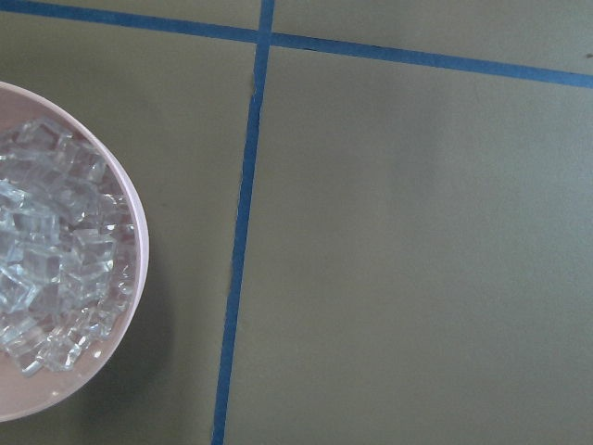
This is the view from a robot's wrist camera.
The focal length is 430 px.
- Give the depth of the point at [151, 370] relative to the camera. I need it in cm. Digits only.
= 35
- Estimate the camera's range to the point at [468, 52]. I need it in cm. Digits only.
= 34
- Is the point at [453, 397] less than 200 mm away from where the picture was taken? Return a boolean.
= false
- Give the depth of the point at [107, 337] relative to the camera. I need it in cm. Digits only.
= 29
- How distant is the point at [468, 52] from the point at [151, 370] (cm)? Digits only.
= 36
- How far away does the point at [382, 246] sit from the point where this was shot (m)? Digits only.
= 0.35
